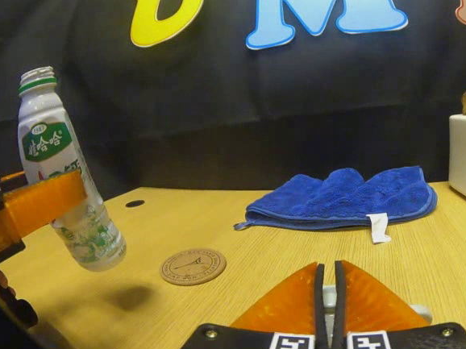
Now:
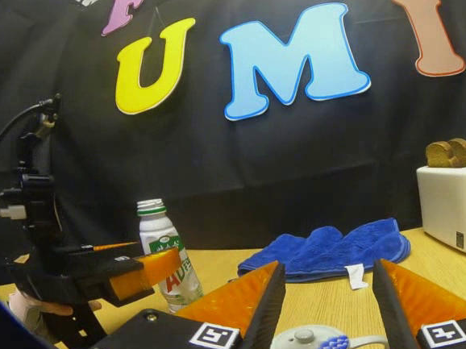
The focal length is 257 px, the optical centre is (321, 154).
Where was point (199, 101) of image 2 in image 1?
[219, 31]
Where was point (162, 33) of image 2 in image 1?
out of view
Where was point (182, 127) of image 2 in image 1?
[199, 59]
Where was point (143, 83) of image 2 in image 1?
[160, 16]
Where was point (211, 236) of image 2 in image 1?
[220, 174]
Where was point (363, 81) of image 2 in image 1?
[399, 18]
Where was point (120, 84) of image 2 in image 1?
[136, 19]
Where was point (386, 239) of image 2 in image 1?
[412, 188]
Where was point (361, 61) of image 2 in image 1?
[398, 0]
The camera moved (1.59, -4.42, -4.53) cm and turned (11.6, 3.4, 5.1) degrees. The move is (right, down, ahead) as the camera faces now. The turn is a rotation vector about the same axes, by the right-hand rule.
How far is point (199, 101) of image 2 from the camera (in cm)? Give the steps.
Same point in image 1: (219, 31)
Lens distortion: too large to triangulate
Estimated depth ≈ 63.0 cm
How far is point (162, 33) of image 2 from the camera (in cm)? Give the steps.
Same point in image 1: out of view, so can't triangulate
Estimated depth ≈ 65.3 cm
